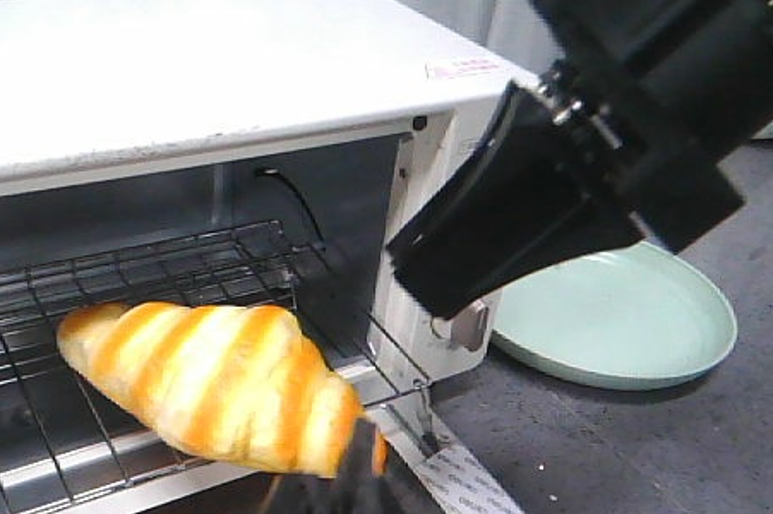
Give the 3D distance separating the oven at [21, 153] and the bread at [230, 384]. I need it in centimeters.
About 11.8 centimetres
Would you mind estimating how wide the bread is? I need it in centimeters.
About 6.7 centimetres
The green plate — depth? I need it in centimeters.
About 60.9 centimetres
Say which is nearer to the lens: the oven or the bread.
The oven
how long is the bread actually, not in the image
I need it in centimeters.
About 14.2 centimetres
